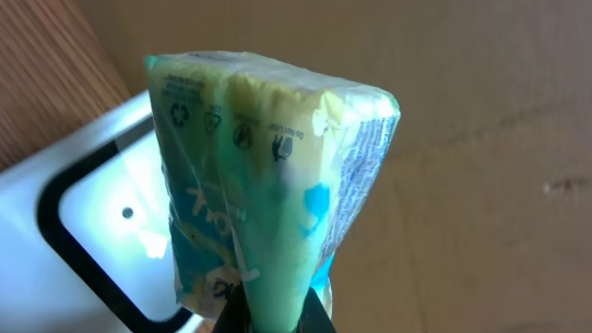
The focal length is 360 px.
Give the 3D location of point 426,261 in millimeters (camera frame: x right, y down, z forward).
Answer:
(89, 65, 242)

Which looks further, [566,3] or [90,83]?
[90,83]

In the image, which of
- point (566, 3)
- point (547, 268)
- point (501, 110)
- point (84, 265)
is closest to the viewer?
point (84, 265)

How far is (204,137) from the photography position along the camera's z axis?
76 mm

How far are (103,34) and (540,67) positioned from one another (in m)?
0.256

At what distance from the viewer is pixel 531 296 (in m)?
0.229

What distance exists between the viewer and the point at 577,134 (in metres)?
0.187

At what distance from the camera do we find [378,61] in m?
0.204

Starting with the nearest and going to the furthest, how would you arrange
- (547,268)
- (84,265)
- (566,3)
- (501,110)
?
(84,265)
(566,3)
(501,110)
(547,268)

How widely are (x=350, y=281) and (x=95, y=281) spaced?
0.194 meters

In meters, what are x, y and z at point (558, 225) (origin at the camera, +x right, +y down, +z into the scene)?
(0.152, 0.034, 0.207)

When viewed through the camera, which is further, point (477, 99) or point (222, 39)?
point (222, 39)

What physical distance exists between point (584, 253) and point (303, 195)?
223 millimetres

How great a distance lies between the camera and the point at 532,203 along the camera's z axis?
0.207 meters

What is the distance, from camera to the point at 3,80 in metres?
0.166

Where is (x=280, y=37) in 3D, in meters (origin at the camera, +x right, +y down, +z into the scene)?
(-0.010, -0.078, 0.216)

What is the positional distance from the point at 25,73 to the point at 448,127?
0.749 ft

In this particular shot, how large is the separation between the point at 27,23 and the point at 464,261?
0.294m

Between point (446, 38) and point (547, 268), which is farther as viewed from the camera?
point (547, 268)

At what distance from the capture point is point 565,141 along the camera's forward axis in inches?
7.49

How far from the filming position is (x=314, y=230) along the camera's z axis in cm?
7.0

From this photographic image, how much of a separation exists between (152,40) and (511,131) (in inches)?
9.15

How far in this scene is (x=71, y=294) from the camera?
10.7 centimetres
